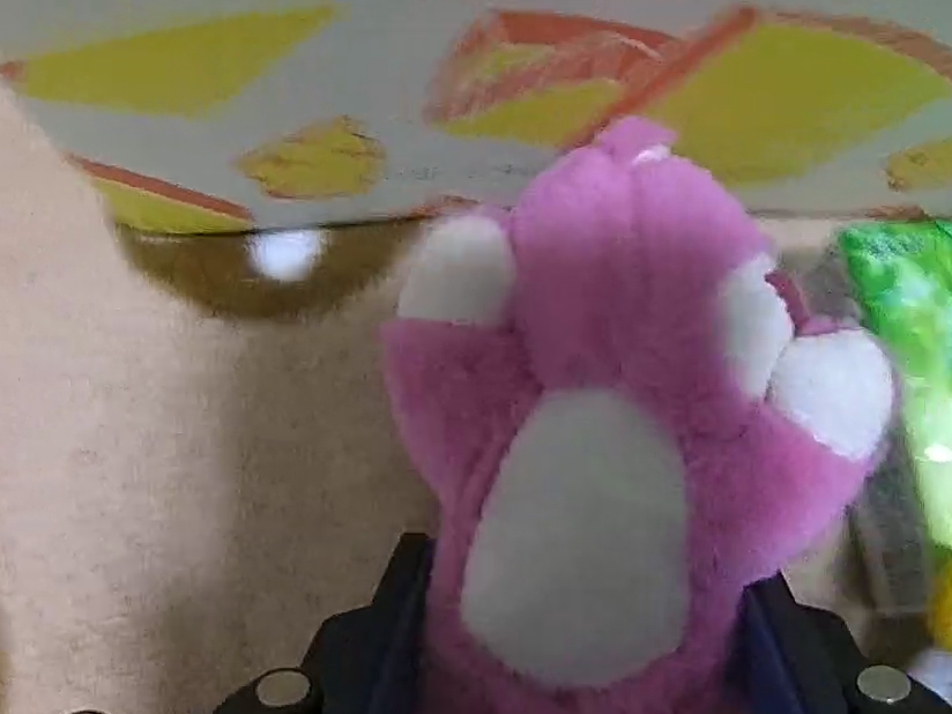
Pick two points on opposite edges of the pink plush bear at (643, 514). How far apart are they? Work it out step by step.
Real size ≈ 6.1 cm
Opposite edges: (396, 416), (779, 568)
Apparent size = √((779 − 396)² + (568 − 416)²) = 412 px
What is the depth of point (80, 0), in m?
0.068
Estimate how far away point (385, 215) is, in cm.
14.3
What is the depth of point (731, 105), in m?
0.114
